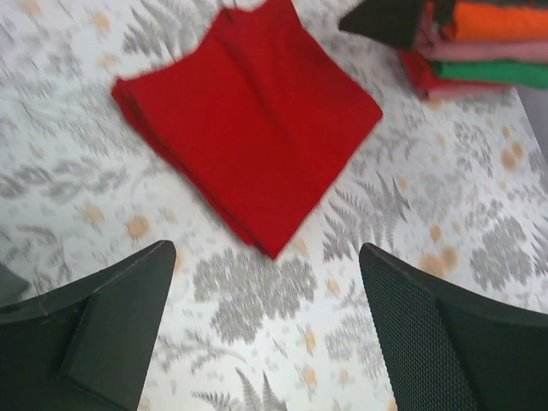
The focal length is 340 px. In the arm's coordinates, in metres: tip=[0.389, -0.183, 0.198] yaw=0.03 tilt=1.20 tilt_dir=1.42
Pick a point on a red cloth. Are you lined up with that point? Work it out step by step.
Red cloth: at (255, 115)
Going straight down, the gripper lands at: (183, 278)
Gap right in the image ≈ 0.059 m
Gap up in the image ≈ 0.172 m
Image right, in the arm's axes = (cos(yaw), sin(yaw)) = (cos(0.03), sin(0.03)) = (1.000, 0.030)
Image up, in the arm's axes = (-sin(yaw), cos(yaw)) = (-0.030, 1.000)
Move = gap right × image right + gap up × image up = 0.059 × (1.000, 0.030) + 0.172 × (-0.030, 1.000) = (0.054, 0.174) m
New position = tip + move = (0.389, -0.183) + (0.054, 0.174) = (0.443, -0.009) m
Length of the move = √(0.054² + 0.174²) = 0.182 m
Lined up (within 0.02 m)? 0.182 ≥ 0.02, so no
